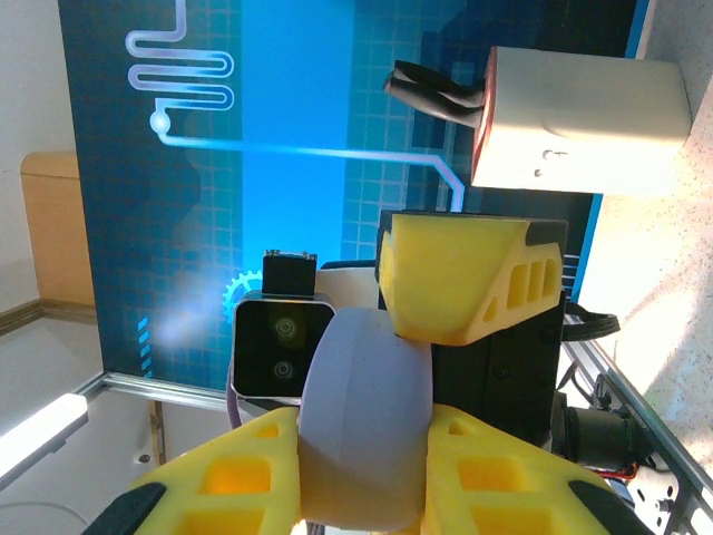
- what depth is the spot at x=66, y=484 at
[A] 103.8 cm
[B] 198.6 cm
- [B]
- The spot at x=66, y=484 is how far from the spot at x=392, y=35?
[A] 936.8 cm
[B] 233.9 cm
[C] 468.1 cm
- [B]
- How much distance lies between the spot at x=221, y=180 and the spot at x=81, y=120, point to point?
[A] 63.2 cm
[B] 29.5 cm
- [B]
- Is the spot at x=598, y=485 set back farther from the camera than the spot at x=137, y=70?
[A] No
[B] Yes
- [A]
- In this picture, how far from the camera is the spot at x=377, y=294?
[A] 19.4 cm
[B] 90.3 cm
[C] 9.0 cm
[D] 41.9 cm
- [A]
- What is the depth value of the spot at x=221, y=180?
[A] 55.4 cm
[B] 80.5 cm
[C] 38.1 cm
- [B]
